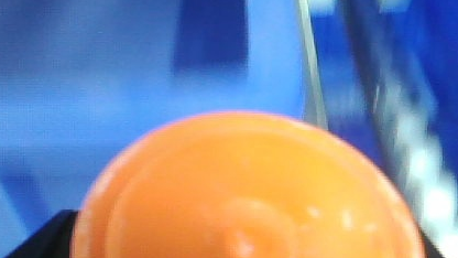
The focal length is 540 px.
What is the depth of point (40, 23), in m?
0.51
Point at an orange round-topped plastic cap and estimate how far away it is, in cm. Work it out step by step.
Location: (244, 247)
Edges: (72, 244), (421, 244)
Span in the image = 421 − 72 = 349 px
Actual span ≈ 5.2 cm
Distance = focal length × actual span / span in the image = 540 × 5.2 / 349 = 8.0 cm
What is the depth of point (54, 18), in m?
0.51
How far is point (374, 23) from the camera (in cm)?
52.3
